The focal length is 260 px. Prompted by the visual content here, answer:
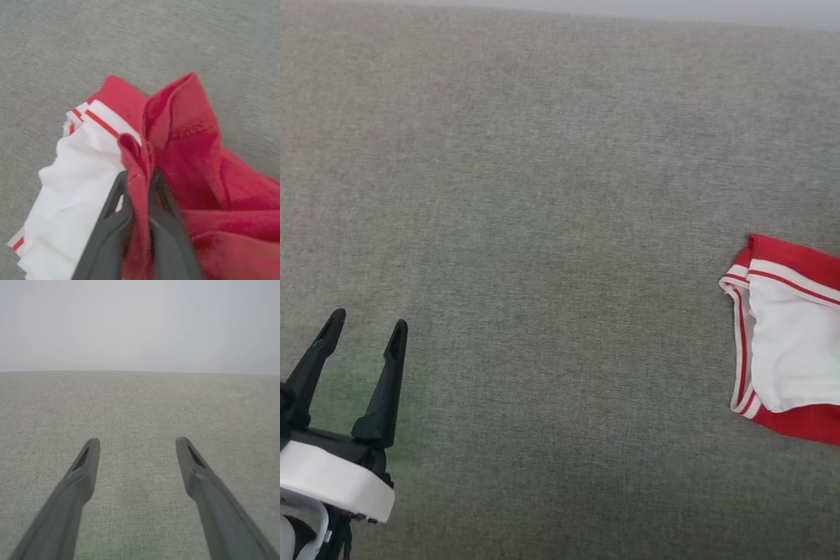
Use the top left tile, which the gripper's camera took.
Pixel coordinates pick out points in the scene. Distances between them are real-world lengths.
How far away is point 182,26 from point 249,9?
5.9cm

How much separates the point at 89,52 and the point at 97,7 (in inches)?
1.91

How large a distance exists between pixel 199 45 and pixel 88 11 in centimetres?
10.4

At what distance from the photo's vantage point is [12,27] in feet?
0.77

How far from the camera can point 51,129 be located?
202mm

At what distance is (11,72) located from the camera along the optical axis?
0.22m

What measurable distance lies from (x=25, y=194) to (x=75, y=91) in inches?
3.48

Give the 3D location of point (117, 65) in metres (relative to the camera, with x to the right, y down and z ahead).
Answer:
(-0.019, -0.061, 0.210)

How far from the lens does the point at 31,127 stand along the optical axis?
205 mm

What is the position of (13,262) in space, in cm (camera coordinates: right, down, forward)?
(-9.3, 9.1, 18.9)

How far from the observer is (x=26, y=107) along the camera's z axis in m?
0.21

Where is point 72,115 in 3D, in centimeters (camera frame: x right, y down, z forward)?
(-5.1, -1.9, 19.5)

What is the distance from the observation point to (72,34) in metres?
0.22

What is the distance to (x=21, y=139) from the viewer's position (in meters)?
0.20

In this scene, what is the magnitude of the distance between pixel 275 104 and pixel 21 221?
0.21 meters

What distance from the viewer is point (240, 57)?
0.20m

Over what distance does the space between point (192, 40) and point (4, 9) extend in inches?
7.25

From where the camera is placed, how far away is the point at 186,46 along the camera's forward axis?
20.9 cm
